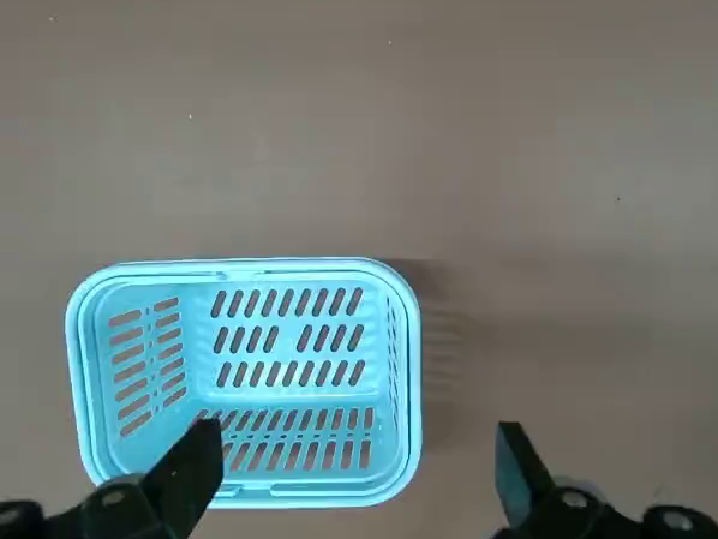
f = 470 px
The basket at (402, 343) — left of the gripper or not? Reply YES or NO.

NO.

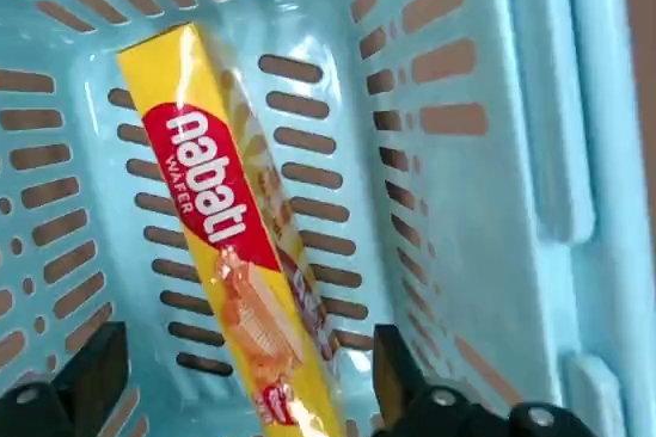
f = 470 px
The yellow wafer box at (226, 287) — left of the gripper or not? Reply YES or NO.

YES.

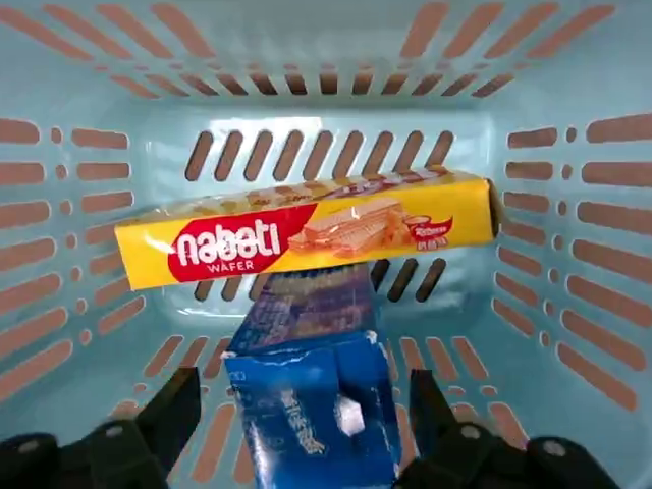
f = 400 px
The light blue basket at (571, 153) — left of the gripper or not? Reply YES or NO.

NO.

